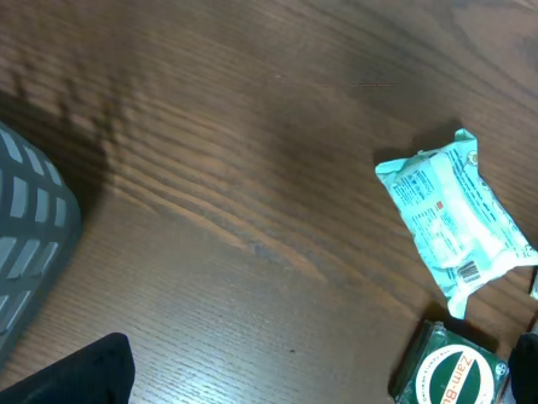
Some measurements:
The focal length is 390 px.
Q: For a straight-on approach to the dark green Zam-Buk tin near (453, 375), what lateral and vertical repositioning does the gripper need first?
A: 9.3 centimeters to the right and 14.3 centimeters down.
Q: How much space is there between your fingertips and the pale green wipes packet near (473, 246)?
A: approx 20.7 centimeters
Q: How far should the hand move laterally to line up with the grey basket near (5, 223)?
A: 14.4 centimeters to the left.
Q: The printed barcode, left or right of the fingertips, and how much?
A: 10.4 centimeters to the right to line up with the printed barcode.
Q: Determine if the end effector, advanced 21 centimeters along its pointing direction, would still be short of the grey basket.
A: no
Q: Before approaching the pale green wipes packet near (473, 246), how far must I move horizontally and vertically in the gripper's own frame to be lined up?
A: To line the gripper up with the pale green wipes packet near (473, 246) in its own frame, it should move 10.7 centimeters to the right and 6.5 centimeters down.
